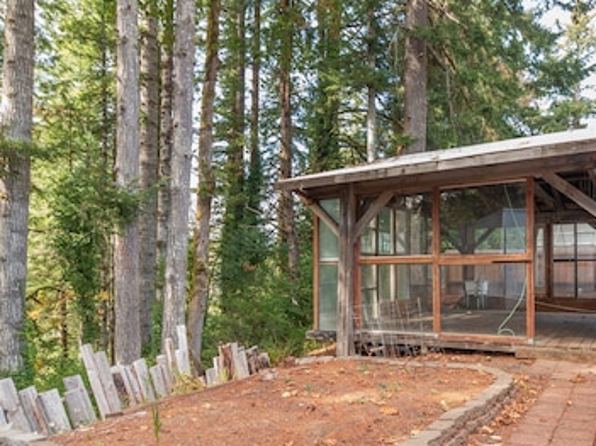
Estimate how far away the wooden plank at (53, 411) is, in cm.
414.1
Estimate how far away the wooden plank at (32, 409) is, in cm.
402.0
